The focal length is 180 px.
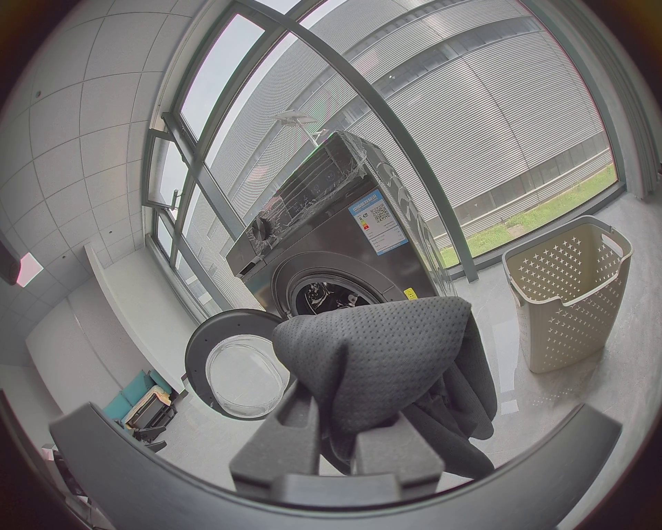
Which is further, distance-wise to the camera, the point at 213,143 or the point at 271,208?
the point at 213,143

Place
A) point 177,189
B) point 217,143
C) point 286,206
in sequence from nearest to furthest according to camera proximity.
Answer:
point 286,206 → point 217,143 → point 177,189

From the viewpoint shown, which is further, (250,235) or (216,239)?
(216,239)

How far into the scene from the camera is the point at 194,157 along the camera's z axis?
4.527 ft

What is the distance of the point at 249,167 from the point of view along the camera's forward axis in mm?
1302

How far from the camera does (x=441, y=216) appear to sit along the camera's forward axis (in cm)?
80.2

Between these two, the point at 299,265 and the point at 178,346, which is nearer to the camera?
the point at 299,265

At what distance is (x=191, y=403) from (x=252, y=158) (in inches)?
123.70

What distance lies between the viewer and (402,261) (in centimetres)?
33.1

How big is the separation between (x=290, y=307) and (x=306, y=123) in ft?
3.675

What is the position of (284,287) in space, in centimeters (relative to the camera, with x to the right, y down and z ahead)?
(-14.8, 7.3, 54.8)

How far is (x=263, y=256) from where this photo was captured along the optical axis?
490 mm

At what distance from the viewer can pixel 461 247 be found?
2.691 ft

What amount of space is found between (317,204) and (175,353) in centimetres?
411.1

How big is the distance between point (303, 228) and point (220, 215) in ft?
4.850

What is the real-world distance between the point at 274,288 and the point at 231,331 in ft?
0.685

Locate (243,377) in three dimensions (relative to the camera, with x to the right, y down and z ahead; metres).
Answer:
(-0.306, 0.391, 0.520)

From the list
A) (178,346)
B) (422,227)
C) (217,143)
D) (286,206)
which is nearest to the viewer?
(286,206)

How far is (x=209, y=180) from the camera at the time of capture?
1437mm

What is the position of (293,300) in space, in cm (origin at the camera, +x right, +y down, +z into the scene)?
(-11.9, 11.0, 54.8)

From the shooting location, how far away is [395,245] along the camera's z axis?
32.1 centimetres

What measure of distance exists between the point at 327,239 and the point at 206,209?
6.751 feet

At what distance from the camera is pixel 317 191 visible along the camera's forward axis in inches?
12.79
